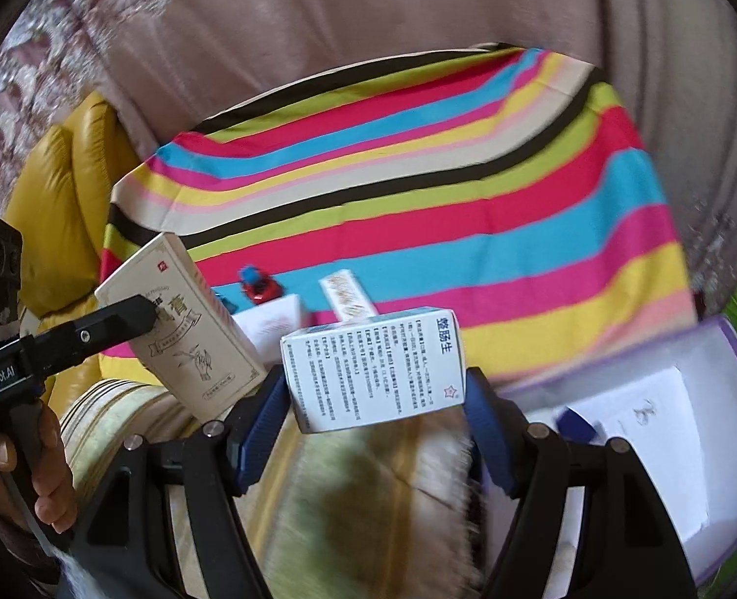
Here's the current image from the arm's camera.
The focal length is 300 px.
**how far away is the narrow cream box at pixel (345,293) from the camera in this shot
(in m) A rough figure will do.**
0.27 m

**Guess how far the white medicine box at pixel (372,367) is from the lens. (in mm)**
102 mm

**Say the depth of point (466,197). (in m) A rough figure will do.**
0.34 m

